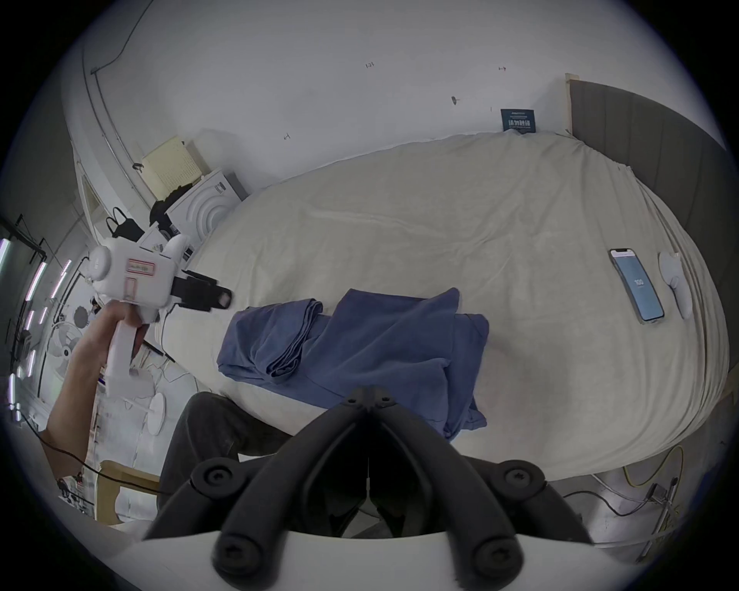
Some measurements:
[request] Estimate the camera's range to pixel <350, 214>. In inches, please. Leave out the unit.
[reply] 20.6
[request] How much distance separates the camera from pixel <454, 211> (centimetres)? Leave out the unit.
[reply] 39.9
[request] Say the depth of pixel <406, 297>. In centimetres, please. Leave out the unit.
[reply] 29.9
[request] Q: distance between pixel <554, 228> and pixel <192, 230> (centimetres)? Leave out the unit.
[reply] 169.0
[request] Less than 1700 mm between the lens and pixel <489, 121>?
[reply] yes
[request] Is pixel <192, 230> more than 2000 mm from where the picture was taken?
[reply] no
